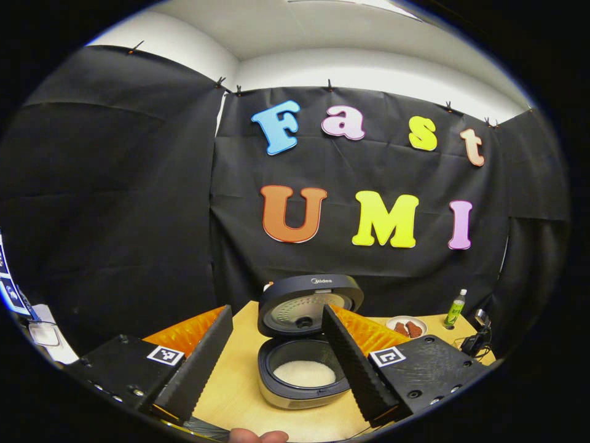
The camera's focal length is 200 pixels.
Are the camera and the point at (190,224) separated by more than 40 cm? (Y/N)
Y
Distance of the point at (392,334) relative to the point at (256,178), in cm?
95.9 cm
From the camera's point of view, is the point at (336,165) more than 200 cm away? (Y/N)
N
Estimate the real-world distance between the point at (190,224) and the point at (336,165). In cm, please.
77.5 cm
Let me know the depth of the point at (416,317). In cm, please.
69.8 cm
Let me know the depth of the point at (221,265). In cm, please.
96.9 cm
